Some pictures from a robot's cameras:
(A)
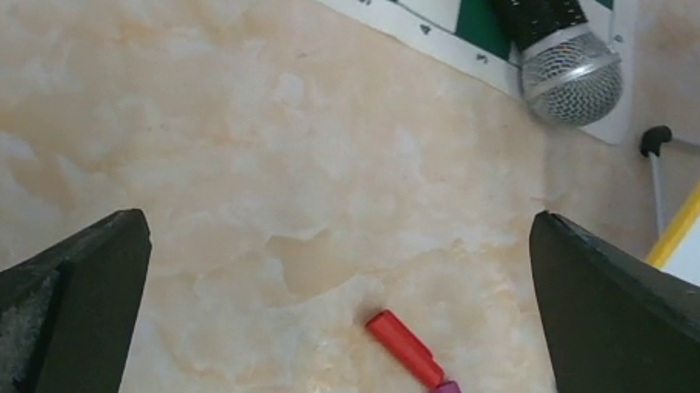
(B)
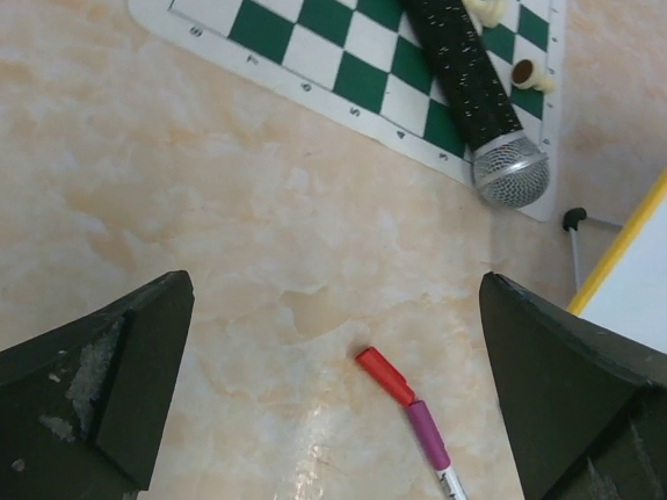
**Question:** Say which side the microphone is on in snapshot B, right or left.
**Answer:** Right.

